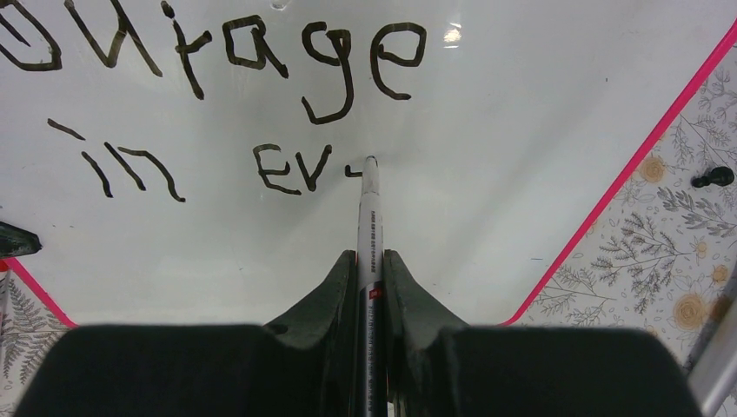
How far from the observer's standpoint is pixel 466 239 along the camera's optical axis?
0.770 feet

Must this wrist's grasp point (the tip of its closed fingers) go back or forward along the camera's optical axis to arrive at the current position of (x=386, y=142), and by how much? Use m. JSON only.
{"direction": "forward", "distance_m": 0.029}

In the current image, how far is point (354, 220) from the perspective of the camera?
8.43 inches

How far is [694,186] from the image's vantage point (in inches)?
15.62

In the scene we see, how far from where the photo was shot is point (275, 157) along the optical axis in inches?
7.05

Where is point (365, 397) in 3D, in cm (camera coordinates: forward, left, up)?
(8.9, 0.2, -4.4)

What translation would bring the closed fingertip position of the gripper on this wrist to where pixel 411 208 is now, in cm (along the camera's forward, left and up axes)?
(6.2, -2.3, 2.1)

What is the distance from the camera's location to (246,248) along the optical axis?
0.738 feet

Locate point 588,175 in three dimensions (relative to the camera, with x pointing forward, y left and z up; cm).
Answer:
(20.5, -11.9, 2.1)

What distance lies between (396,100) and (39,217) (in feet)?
0.64

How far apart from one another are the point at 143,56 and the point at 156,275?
14.7cm

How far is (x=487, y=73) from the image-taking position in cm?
15.7

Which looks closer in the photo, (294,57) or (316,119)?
(294,57)

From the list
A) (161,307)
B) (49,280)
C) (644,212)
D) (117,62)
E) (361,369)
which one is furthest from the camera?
(644,212)

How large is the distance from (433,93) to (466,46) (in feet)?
0.07

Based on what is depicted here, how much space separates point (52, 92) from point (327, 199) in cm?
12.4

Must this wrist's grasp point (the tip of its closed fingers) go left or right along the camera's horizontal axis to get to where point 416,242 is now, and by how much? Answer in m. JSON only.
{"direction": "right", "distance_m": 0.029}

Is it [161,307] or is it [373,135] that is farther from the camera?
[161,307]

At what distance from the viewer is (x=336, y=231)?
0.22m

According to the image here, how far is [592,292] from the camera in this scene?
0.38 m

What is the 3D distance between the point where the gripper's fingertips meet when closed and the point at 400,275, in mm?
38

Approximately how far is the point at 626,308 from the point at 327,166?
0.37m

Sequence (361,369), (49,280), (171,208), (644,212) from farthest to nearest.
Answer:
(644,212) > (49,280) > (171,208) > (361,369)

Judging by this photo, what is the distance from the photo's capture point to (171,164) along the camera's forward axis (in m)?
0.18

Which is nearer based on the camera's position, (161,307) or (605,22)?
(605,22)

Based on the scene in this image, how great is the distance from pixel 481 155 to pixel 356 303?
110 millimetres

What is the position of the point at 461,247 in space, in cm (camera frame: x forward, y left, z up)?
(24.0, -5.7, -2.2)
